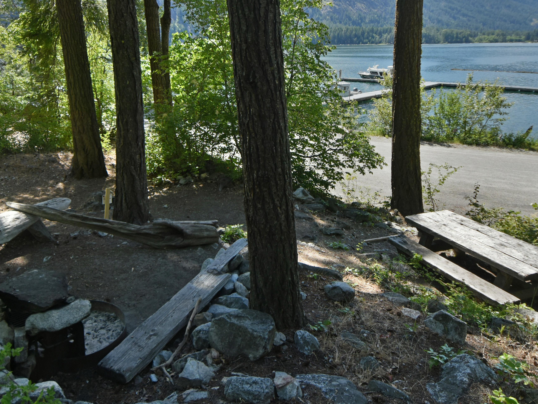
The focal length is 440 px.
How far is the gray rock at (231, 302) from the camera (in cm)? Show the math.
Edge pixels: (214, 300), (248, 306)
Physical span ~ 30.7 cm
Span in the image = sqrt((248 - 214)**2 + (306 - 300)**2) = 35 px
Distance from the camera = focal length * physical span / span in the image = 440 * 30.7 / 35 = 385.9 cm
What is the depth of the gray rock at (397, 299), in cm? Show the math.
Edge pixels: (382, 293), (408, 304)
Physical span ~ 27.6 cm
Span in the image = sqrt((408 - 382)**2 + (304 - 293)**2) = 28 px
Distance from the camera = focal length * physical span / span in the image = 440 * 27.6 / 28 = 433.7 cm
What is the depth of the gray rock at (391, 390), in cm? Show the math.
Edge pixels: (368, 383), (409, 397)
Physical span ~ 26.9 cm
Span in the image = sqrt((409 - 368)**2 + (397 - 383)**2) = 43 px
Distance from the camera = focal length * physical span / span in the image = 440 * 26.9 / 43 = 275.3 cm
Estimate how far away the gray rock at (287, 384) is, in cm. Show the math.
Edge pixels: (284, 371), (284, 400)
Physical span ~ 17.4 cm
Span in the image = 400 - 371 = 29 px
Distance from the camera = focal length * physical span / span in the image = 440 * 17.4 / 29 = 264.0 cm
